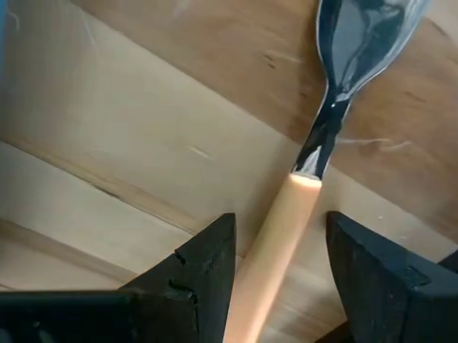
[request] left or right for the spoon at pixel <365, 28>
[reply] right
